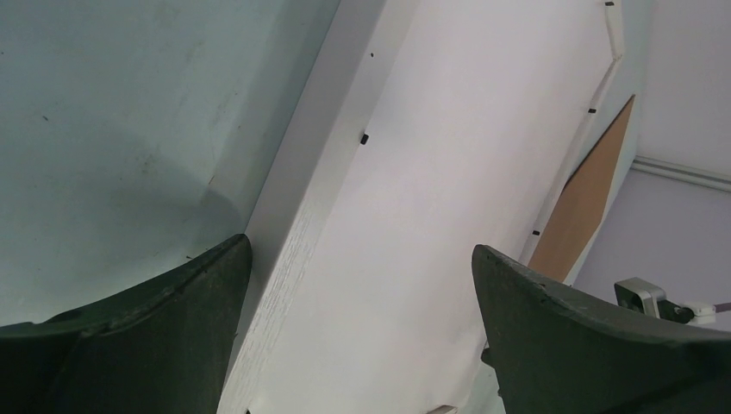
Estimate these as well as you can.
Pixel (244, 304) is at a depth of 148 millimeters.
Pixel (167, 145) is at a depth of 123 millimeters.
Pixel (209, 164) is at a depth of 136 millimeters.
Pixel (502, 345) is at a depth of 116 millimeters.
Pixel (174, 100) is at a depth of 120 millimeters.
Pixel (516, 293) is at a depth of 104 millimeters.
